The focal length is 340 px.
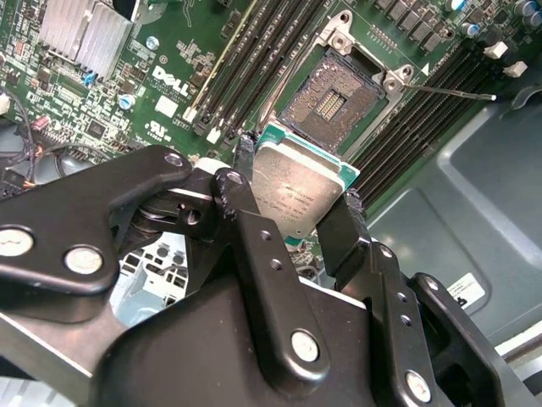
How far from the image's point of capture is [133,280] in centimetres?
24.5

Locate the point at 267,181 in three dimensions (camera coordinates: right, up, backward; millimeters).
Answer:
(-1, 9, -147)

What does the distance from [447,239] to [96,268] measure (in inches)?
8.14

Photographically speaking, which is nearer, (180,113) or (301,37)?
(301,37)

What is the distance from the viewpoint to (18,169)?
249 mm

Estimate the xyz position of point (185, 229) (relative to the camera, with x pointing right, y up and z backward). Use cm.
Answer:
(-2.8, -0.9, -11.1)

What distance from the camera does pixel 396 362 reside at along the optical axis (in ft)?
0.235

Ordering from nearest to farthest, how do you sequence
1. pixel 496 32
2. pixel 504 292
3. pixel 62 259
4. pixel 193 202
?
1. pixel 62 259
2. pixel 193 202
3. pixel 504 292
4. pixel 496 32

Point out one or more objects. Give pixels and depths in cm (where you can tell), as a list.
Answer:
- cpu [298,189]: 14.6 cm
- thin locking lever [449,90]

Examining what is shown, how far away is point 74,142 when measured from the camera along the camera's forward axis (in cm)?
25.3

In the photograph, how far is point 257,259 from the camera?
78 mm

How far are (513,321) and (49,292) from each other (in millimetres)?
184

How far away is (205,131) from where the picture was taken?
23.8cm

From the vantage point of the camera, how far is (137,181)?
0.090 meters

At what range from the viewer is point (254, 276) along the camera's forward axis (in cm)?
7.4

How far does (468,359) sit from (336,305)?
0.044m

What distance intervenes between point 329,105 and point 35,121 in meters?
0.211

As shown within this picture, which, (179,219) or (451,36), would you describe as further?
(451,36)
